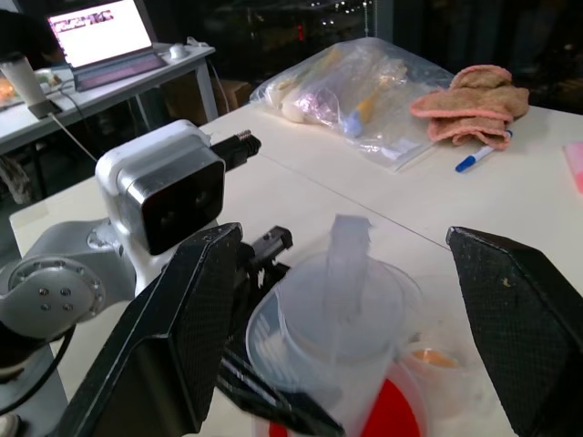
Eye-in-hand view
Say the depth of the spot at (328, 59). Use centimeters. 68.1 centimeters
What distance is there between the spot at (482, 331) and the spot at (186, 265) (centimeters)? 6.9 centimeters
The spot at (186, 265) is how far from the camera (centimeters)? 7.4 centimeters
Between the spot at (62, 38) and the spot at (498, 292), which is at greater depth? the spot at (62, 38)
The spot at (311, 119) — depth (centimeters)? 66.2 centimeters
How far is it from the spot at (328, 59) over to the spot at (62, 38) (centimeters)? 101.2 centimeters
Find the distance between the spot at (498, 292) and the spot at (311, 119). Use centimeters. 61.8 centimeters
